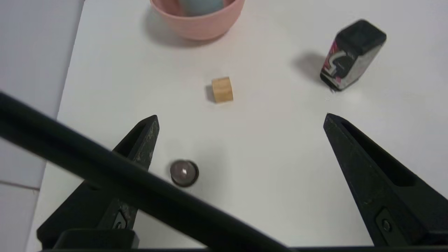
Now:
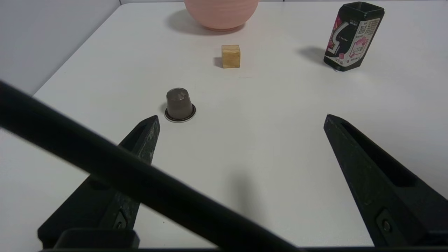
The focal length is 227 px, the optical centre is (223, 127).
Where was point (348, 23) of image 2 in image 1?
[345, 53]
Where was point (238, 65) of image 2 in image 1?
[230, 99]
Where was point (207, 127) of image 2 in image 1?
[212, 191]
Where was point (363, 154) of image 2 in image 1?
on the gripper
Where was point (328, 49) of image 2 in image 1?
[324, 68]
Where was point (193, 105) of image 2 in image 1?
[195, 165]
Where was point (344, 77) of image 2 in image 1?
[341, 98]
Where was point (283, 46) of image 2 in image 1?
[276, 55]
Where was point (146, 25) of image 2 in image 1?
[122, 36]
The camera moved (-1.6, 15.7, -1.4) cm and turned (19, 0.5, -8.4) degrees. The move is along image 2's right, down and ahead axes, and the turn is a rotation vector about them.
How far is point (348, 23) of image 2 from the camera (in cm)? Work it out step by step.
Same point in image 1: (345, 53)
Lens distortion: small
Corrected for the turn = (345, 53) rotated by (-19, -0.5, 8.4) degrees = (342, 148)
Shift in y = 148 - 23 = 125 px
Pixels from centre = 148 - 127 = 21 px
Depth = (focal length · move down - pixels from centre · move ahead) / shift = (227 · 15.7 - 21 · (-1.4)) / 125 = (3563.9 - (-29.4)) / 125 = 3593.3 / 125 = 28.7 cm
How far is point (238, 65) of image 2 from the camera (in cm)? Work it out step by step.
Same point in image 1: (230, 99)
Lens distortion: small
Corrected for the turn = (230, 99) rotated by (-19, -0.5, 8.4) degrees = (227, 176)
Shift in y = 176 - 65 = 111 px
Pixels from centre = 176 - 127 = 49 px
Depth = (focal length · move down - pixels from centre · move ahead) / shift = (227 · 15.7 - 49 · (-1.4)) / 111 = (3563.9 - (-68.6)) / 111 = 3632.5 / 111 = 32.7 cm
